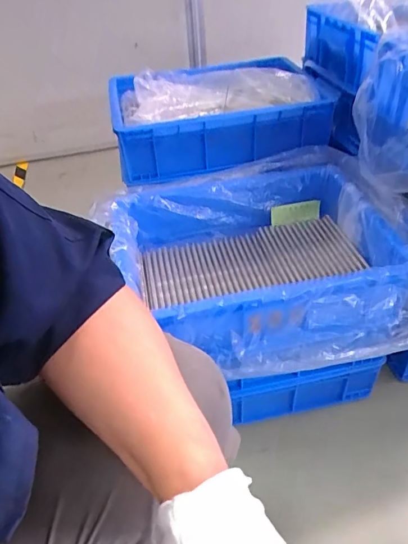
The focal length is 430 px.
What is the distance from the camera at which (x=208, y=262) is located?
2.411 feet

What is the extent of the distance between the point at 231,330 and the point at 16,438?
1.253 feet

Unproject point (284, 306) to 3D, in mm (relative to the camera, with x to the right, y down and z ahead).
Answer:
(108, 46, 576)

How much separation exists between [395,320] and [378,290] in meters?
0.043

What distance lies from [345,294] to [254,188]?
0.283 metres

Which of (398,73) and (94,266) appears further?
(398,73)

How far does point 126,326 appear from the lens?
0.299 meters

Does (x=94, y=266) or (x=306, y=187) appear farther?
(x=306, y=187)

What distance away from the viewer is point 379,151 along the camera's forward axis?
0.666 m

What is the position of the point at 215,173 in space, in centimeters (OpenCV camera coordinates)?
(2.1, -18.3, 80.0)

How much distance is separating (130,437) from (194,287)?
0.451 metres

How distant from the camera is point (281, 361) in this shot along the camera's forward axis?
1.888 feet

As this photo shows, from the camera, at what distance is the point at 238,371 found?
1.943ft

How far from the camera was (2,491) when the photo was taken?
0.690ft

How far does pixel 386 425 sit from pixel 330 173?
478mm

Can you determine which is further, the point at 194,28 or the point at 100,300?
the point at 194,28

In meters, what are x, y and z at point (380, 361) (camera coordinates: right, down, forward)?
(0.295, 0.150, 0.720)

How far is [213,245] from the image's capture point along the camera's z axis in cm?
76.1

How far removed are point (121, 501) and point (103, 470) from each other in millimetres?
27

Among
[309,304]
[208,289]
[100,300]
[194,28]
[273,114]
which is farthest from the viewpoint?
[194,28]

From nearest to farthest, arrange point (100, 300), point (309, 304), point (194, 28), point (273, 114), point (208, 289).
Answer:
point (100, 300) < point (309, 304) < point (208, 289) < point (273, 114) < point (194, 28)

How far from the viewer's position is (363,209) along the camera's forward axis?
27.61 inches

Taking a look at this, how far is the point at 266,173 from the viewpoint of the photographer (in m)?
0.783
